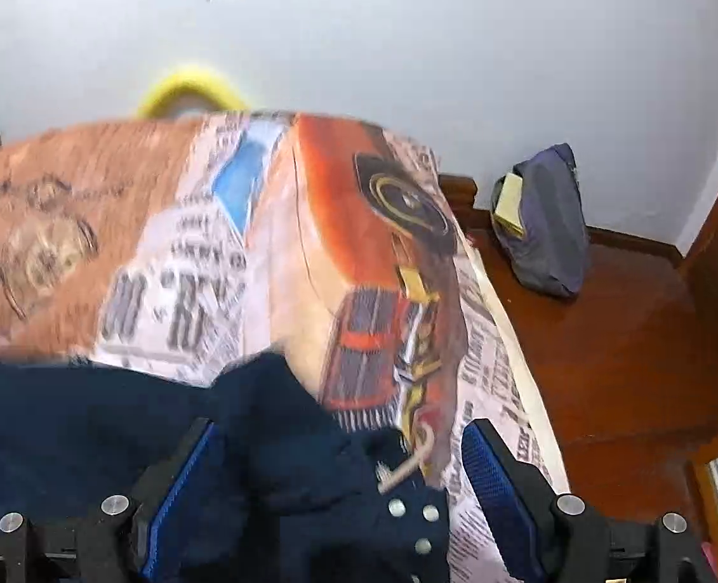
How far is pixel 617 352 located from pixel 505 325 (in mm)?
899

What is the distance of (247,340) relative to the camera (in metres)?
0.30

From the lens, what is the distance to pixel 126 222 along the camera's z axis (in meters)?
0.37

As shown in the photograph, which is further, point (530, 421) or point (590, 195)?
point (590, 195)

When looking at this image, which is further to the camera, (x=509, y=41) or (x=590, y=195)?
(x=590, y=195)

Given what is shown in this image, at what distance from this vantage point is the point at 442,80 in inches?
41.10

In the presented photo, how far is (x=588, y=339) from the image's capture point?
1047mm

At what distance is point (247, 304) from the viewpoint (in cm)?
31.3

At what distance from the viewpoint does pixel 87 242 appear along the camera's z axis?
362 mm

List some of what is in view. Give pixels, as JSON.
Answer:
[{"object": "navy patterned garment", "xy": [34, 447]}]

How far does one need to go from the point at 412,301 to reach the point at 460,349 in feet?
0.21

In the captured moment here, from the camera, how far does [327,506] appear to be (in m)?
0.16

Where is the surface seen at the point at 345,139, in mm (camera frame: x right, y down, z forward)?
(-16, -200, 488)

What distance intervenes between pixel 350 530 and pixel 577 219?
127.4 cm

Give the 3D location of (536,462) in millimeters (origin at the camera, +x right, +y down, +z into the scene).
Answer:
(144, 132, 267)

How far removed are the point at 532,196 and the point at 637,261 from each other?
0.77 meters

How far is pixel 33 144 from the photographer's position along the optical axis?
1.279 feet

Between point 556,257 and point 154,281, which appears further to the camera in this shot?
point 556,257
